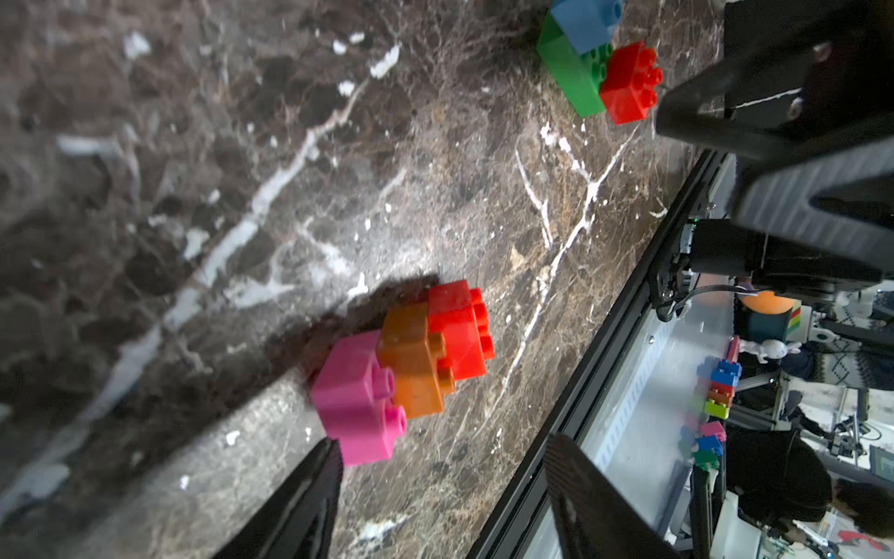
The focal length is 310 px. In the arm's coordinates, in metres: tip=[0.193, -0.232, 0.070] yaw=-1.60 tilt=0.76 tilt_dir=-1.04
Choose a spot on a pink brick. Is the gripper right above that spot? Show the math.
Pink brick: pixel (355, 401)
Going straight down, the gripper lands at: (400, 417)
Error right in the image ≈ -0.016 m
Error up in the image ≈ 0.010 m
Image right, in the arm's axes = (cos(yaw), sin(yaw)) = (cos(-1.60), sin(-1.60)) = (-0.029, -1.000)
Image up, in the arm's axes = (-sin(yaw), cos(yaw)) = (1.000, -0.029)
Move = error right × image right + error up × image up = -0.016 × (-0.029, -1.000) + 0.010 × (1.000, -0.029) = (0.010, 0.016) m
Target = tip + move = (0.193, -0.232) + (0.010, 0.016) = (0.203, -0.216) m
Distance to move = √(0.010² + 0.016²) = 0.019 m
Lined up (within 0.02 m)? 0.019 < 0.02, so yes
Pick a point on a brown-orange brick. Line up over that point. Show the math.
Brown-orange brick: pixel (410, 359)
Going straight down, the gripper lands at: (400, 417)
Error right in the image ≈ 0.007 m
Error up in the image ≈ 0.017 m
Image right, in the arm's axes = (cos(yaw), sin(yaw)) = (cos(-1.60), sin(-1.60)) = (-0.029, -1.000)
Image up, in the arm's axes = (-sin(yaw), cos(yaw)) = (1.000, -0.029)
Move = error right × image right + error up × image up = 0.007 × (-0.029, -1.000) + 0.017 × (1.000, -0.029) = (0.017, -0.007) m
Target = tip + move = (0.193, -0.232) + (0.017, -0.007) = (0.210, -0.239) m
Distance to move = √(0.017² + (-0.007)²) = 0.018 m
Lined up already (within 0.02 m)? 0.018 < 0.02, so yes
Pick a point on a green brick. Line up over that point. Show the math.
Green brick: pixel (571, 73)
Going straight down, the gripper lands at: (400, 417)
Error right in the image ≈ 0.140 m
Error up in the image ≈ 0.156 m
Image right, in the arm's axes = (cos(yaw), sin(yaw)) = (cos(-1.60), sin(-1.60)) = (-0.029, -1.000)
Image up, in the arm's axes = (-sin(yaw), cos(yaw)) = (1.000, -0.029)
Move = error right × image right + error up × image up = 0.140 × (-0.029, -1.000) + 0.156 × (1.000, -0.029) = (0.152, -0.145) m
Target = tip + move = (0.193, -0.232) + (0.152, -0.145) = (0.345, -0.377) m
Distance to move = √(0.152² + (-0.145)²) = 0.210 m
Lined up already (within 0.02 m)? 0.210 ≥ 0.02, so no
